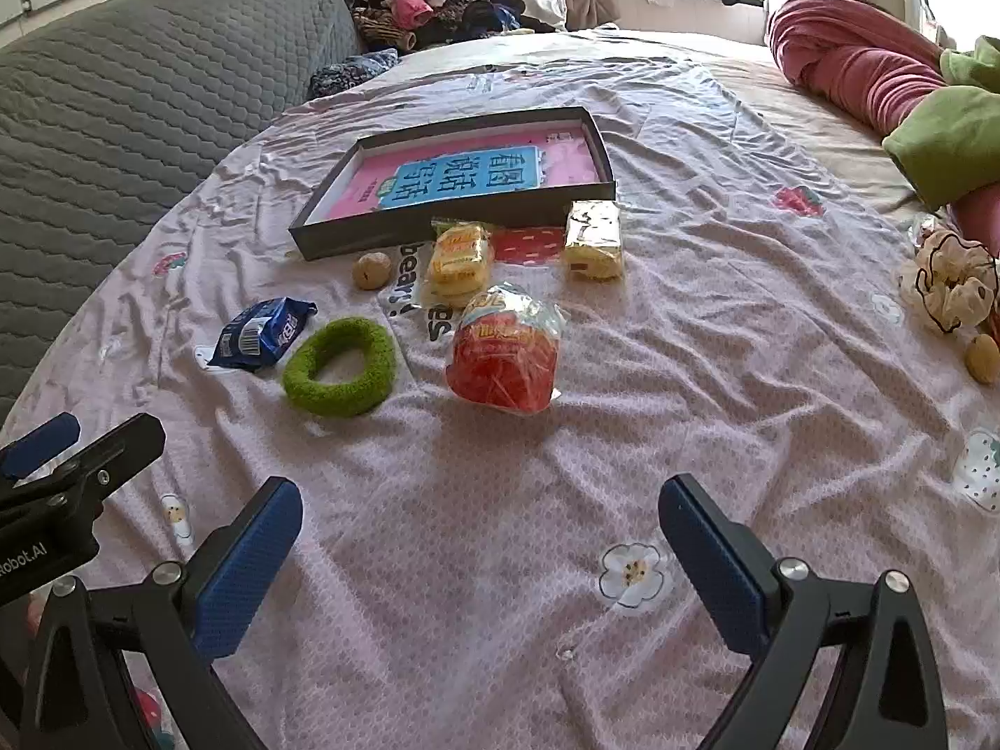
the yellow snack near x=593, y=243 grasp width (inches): 1.5
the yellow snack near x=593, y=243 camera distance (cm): 26.9
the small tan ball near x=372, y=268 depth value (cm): 32.7
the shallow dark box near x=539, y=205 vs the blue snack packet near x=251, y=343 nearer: blue snack packet
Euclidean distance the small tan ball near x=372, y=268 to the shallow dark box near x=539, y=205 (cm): 14.5
